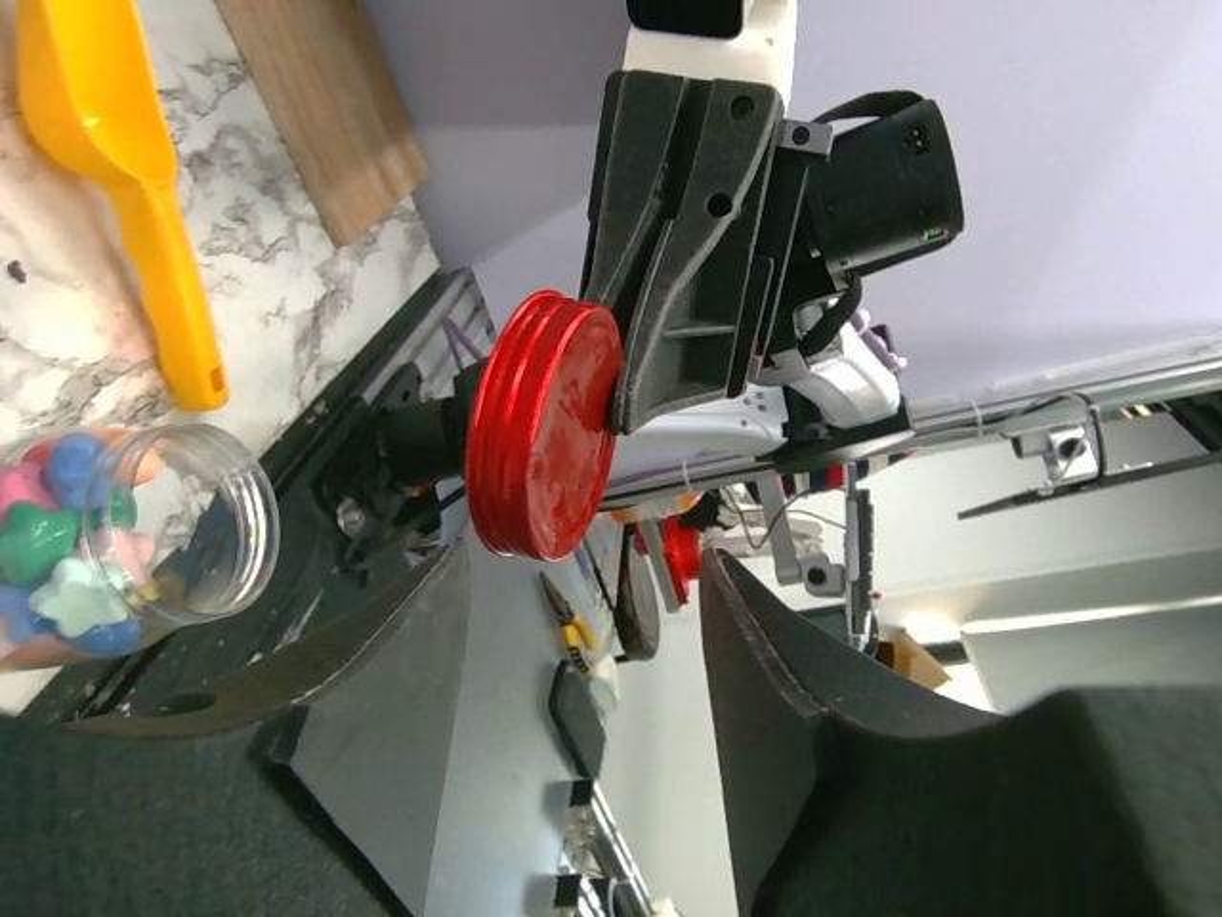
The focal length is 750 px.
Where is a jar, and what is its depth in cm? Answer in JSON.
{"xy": [138, 535], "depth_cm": 23.4}
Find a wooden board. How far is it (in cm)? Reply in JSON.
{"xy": [312, 52], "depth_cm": 57.3}
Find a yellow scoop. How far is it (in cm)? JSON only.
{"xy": [86, 94], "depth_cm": 32.1}
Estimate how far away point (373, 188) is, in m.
0.632
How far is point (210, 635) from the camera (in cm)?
38.5
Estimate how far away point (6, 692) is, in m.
0.282
